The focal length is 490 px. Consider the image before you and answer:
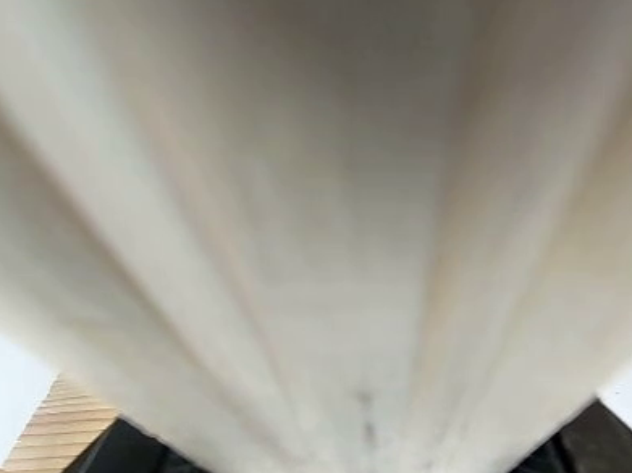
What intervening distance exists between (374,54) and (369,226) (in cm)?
1.3

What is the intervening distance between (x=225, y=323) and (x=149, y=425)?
23 mm

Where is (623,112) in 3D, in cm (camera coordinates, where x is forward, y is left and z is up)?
(3.7, -2.3, 0.9)

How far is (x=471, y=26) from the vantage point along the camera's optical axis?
3.4 centimetres

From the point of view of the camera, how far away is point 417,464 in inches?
2.46

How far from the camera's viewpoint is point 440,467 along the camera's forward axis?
6.4 cm

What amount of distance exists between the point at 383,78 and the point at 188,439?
0.168 feet

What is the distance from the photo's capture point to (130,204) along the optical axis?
4.2 centimetres

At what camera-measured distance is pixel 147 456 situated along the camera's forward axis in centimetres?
6.0

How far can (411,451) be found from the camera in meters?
0.06

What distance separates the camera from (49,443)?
20.1 centimetres

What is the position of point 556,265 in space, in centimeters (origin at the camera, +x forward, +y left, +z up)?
(4.4, -2.2, -0.3)

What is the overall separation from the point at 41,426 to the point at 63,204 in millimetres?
212

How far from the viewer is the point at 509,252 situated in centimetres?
4.3

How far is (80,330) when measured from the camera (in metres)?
0.05

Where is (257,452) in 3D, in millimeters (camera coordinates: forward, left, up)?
(63, 8, -29)
